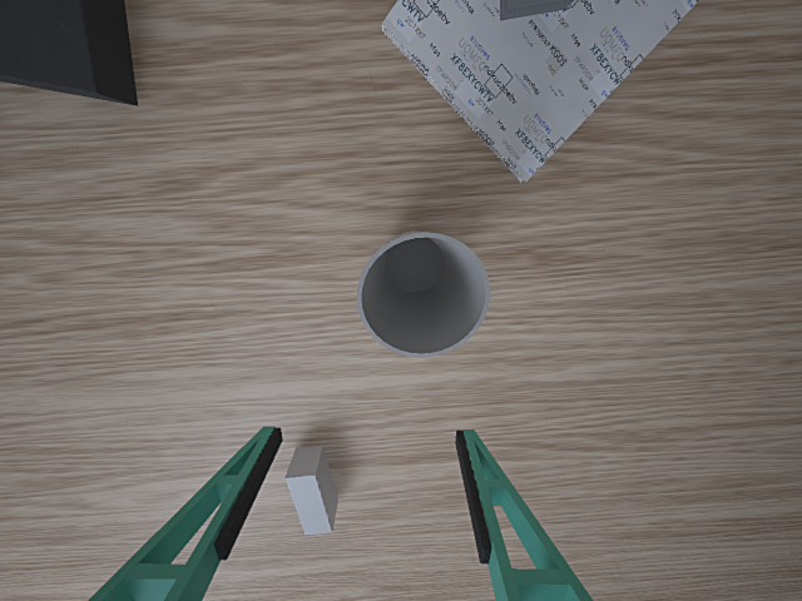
The fingertips will meet the block @ <312, 490> after a gripper-frame move of 85 mm left, 227 mm down and 150 mm forward.
In my own camera frame, to point at the spot at <188, 437> I have to go down.
The distance separating the cup @ <422, 294> from the fingertips is 183 mm.
